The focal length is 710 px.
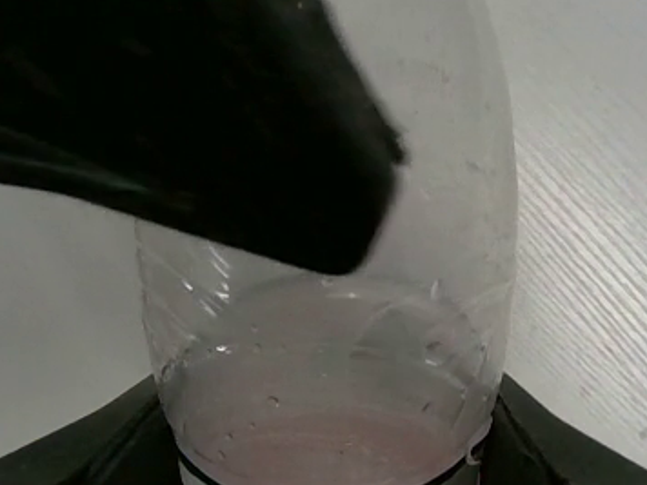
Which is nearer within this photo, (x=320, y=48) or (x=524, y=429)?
(x=320, y=48)

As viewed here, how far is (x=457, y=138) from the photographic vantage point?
0.343 meters

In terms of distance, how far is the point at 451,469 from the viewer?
10.3 cm

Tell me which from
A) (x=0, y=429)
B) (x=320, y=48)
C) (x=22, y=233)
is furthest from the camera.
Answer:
(x=22, y=233)

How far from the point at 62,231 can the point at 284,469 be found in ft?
1.110

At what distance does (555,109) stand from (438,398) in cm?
26.0

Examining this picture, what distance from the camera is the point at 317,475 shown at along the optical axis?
0.319ft

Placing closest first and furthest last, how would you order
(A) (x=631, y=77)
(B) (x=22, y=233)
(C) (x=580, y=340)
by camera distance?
(C) (x=580, y=340), (A) (x=631, y=77), (B) (x=22, y=233)

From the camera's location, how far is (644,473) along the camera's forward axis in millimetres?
81

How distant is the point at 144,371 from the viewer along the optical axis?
0.370m

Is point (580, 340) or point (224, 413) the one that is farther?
point (580, 340)

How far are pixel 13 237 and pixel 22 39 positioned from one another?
0.387 meters

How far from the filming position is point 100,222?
39.8 cm

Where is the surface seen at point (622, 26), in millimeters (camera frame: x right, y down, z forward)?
(142, -103, 335)

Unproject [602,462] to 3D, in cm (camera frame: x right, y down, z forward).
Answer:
(3.5, 2.8, 8.7)

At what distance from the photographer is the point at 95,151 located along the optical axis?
0.204 feet

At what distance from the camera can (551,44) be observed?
34.4 centimetres

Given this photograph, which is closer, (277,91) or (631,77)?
(277,91)

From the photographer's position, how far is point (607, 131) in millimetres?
326

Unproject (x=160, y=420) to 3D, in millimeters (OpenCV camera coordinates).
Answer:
(-25, 28, 111)

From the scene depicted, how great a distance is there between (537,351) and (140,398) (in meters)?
0.236

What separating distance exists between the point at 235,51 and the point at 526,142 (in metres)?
0.301
